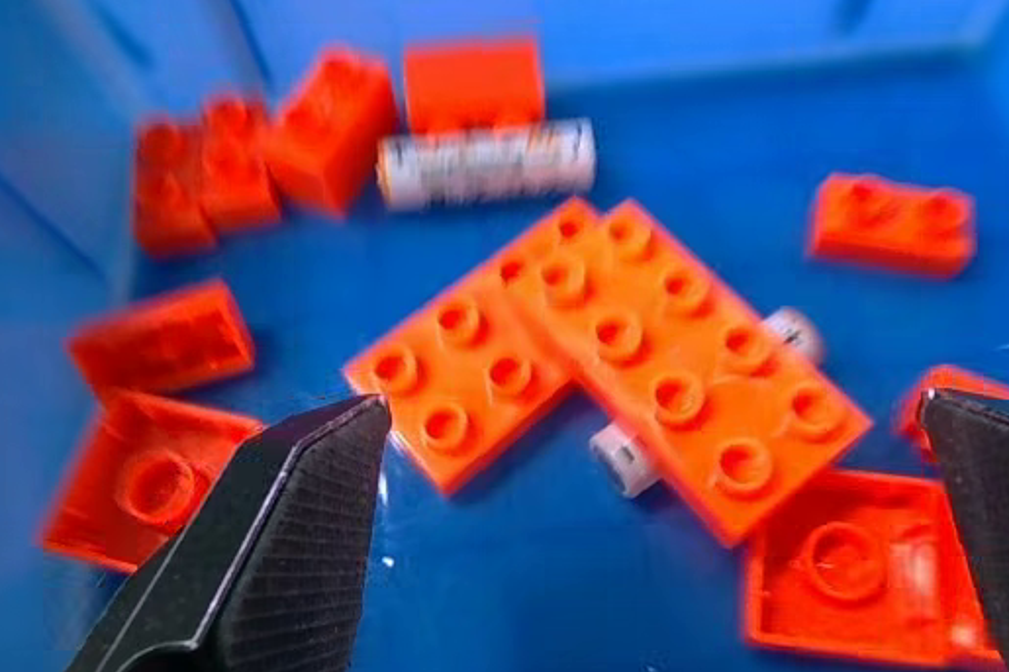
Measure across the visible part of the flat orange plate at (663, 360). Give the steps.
True span ≈ 3.4 cm
Edges: (610, 410), (735, 294)
Apparent span = √((735 − 610)² + (410 − 294)²) = 171 px
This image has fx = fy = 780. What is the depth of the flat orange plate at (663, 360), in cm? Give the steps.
Depth = focal length × true span / apparent span = 780 × 3.4 / 171 = 15.5 cm
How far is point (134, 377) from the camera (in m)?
0.16
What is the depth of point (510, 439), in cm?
15.3
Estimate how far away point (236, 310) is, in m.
0.17
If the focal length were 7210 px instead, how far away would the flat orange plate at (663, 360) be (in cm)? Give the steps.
Depth = focal length × true span / apparent span = 7210 × 3.4 / 171 = 143.4 cm
